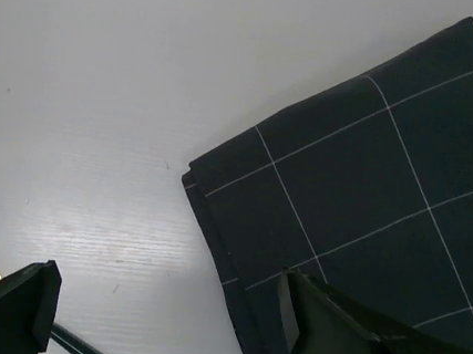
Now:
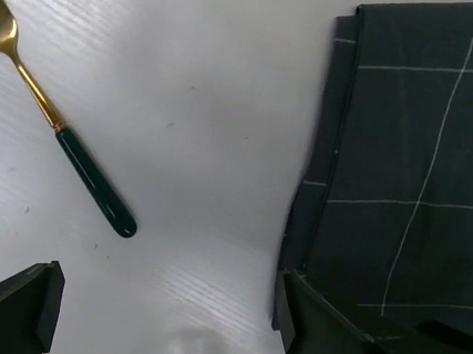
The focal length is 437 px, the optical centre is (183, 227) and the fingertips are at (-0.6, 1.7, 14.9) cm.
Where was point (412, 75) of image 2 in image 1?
[242, 183]
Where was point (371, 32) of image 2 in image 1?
[200, 174]
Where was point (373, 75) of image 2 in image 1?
[218, 196]
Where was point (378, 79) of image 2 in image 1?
[222, 196]
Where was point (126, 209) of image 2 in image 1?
out of view
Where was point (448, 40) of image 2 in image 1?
[248, 152]
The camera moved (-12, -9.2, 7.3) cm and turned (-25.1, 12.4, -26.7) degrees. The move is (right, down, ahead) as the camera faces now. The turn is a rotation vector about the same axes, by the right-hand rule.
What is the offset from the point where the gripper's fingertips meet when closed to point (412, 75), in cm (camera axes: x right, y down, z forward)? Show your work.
Same point in image 1: (242, 183)
Lens distortion: small
Without the rotation = (242, 183) rotated by (25.1, -12.4, 26.7) degrees = (214, -10)
Shift in x = 214 - 412 = -198 px
Pixels from centre = 214 - 183 = 31 px
Depth = (focal length · move right - pixels from centre · move ahead) / shift = (437 · (-12) - 31 · 7.3) / (-198) = (-5244 - 226.3) / (-198) = -5470.3 / (-198) = 27.6 cm
Right of the camera ≈ 14.6 cm
Down from the camera ≈ -9.7 cm
Offset = (right, down, depth) - fingertips = (14.6, -9.7, 27.6) - (-0.6, 1.7, 14.9) = (15.2, -11.4, 12.7) cm
Would the fingertips close on that exact spot? no
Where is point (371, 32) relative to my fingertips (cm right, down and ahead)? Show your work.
Same point in image 1: (200, 174)
Lens distortion: small
Without the rotation = (200, 174) rotated by (25.1, -12.4, 26.7) degrees = (178, -48)
Shift in x = 178 - 371 = -193 px
Pixels from centre = 178 - 183 = -5 px
Depth = (focal length · move right - pixels from centre · move ahead) / shift = (437 · (-12) - (-5) · 7.3) / (-193) = (-5244 - (-36.5)) / (-193) = -5207.5 / (-193) = 27.0 cm
Right of the camera ≈ 11.7 cm
Down from the camera ≈ -12.2 cm
Offset = (right, down, depth) - fingertips = (11.7, -12.2, 27.0) - (-0.6, 1.7, 14.9) = (12.3, -13.9, 12.1) cm
Would the fingertips close on that exact spot? no
